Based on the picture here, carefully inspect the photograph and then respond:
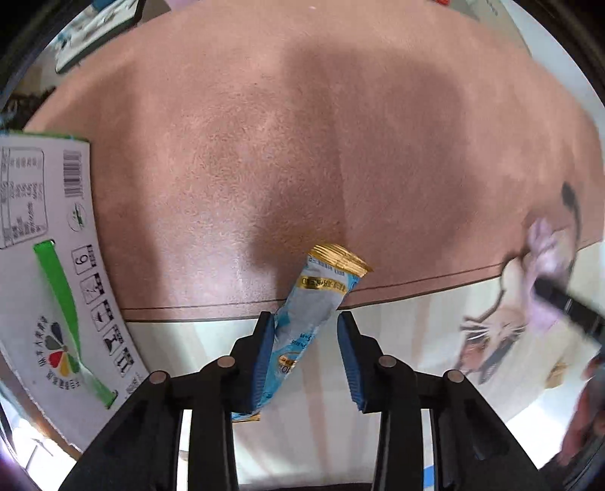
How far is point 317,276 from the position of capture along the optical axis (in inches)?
4.29

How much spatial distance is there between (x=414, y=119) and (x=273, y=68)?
0.075 metres

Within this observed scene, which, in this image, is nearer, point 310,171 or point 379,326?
point 310,171

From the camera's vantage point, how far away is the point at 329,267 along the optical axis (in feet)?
0.353

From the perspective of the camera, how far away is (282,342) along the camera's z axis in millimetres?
119

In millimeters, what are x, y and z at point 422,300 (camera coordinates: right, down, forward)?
(71, 26, 124)

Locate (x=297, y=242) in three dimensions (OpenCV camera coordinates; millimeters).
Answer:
(-3, -7, 110)

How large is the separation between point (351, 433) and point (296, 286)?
16.5cm

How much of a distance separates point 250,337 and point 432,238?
0.104 m

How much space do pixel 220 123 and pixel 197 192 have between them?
0.116 feet

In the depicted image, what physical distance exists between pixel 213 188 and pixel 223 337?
0.274 feet

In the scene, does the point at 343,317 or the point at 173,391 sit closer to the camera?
the point at 173,391

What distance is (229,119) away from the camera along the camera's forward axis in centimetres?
9.1

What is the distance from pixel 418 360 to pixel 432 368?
0.075 ft

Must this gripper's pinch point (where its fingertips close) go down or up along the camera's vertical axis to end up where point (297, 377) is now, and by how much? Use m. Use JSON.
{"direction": "down", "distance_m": 0.044}

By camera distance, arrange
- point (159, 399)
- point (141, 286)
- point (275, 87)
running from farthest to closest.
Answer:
point (141, 286) > point (275, 87) > point (159, 399)

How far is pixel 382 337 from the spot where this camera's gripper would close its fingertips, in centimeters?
5.1

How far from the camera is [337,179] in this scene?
10.2cm

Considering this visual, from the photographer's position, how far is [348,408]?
150 mm

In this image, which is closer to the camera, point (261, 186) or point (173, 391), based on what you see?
point (173, 391)

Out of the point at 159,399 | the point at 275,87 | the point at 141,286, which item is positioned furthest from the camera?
the point at 141,286

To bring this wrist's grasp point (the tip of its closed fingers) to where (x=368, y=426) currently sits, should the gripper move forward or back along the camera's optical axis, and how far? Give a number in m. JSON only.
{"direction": "forward", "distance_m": 0.034}

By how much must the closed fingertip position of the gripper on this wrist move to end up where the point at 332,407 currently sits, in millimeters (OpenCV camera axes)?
(21, 79, 17)

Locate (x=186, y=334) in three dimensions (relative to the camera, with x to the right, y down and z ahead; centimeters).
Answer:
(-7.2, 4.7, 12.2)

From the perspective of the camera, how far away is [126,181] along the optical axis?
3.72 inches

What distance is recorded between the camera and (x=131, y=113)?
0.083m

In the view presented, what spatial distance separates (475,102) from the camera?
0.088 meters
